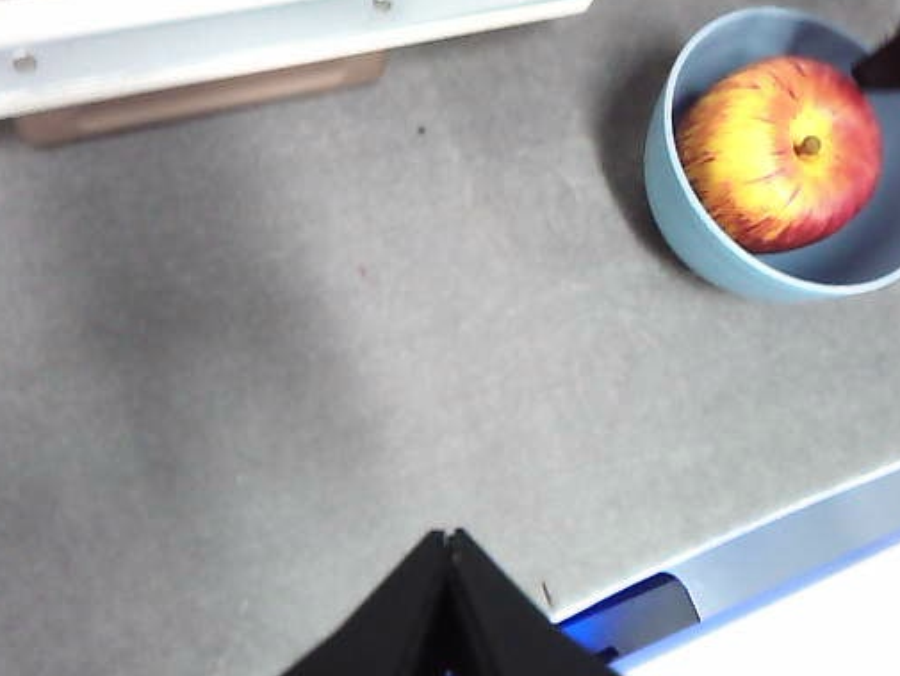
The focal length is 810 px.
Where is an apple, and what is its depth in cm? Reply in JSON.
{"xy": [779, 145], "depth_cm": 29.4}
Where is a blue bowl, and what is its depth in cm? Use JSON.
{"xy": [886, 239], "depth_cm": 31.8}
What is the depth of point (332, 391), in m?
0.30
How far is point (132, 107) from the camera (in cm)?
30.1
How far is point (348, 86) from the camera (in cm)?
32.7
